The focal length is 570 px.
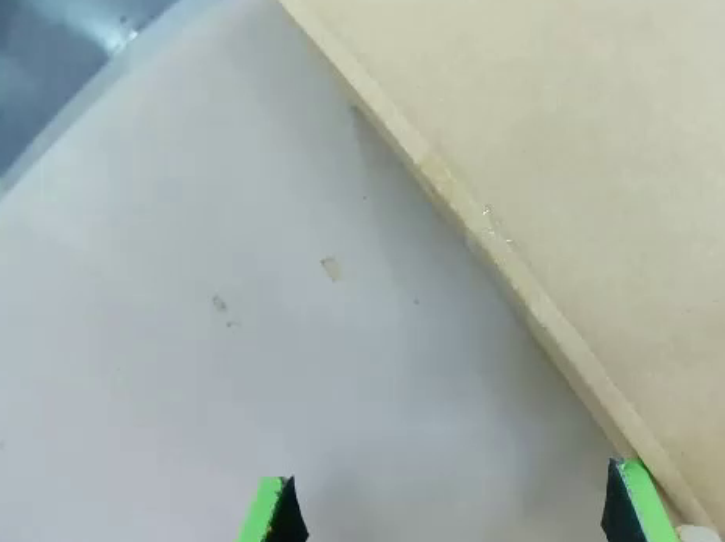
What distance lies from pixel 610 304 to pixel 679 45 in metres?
0.064

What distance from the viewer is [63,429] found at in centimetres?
28.8

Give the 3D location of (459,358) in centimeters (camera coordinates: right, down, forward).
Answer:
(4.1, 3.8, 23.9)

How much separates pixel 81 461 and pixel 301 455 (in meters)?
0.138

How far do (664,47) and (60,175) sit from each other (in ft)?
1.115

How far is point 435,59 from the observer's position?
14.4 centimetres

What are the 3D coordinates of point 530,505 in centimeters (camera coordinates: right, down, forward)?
(7.1, 9.9, 21.8)

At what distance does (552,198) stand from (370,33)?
2.83 inches

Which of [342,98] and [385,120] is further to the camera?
[342,98]

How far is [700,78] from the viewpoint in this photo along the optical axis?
0.344 ft

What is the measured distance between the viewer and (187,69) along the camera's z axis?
0.312 meters

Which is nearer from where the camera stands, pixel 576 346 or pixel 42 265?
pixel 576 346

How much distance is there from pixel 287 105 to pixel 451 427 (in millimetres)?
181

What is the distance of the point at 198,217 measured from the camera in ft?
0.944

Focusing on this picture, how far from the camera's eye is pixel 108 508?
0.889ft

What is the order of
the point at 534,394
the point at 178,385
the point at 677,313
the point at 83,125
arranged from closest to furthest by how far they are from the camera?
the point at 677,313
the point at 534,394
the point at 178,385
the point at 83,125

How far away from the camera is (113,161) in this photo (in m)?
0.314

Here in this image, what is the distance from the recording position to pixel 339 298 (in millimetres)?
259

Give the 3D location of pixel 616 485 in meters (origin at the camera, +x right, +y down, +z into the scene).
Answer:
(0.064, 0.054, 0.126)

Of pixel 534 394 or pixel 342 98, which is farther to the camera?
pixel 342 98

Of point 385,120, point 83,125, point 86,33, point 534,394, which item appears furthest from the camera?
point 86,33

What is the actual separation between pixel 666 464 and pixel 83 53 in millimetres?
1891

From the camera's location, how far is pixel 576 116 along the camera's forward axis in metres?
0.124
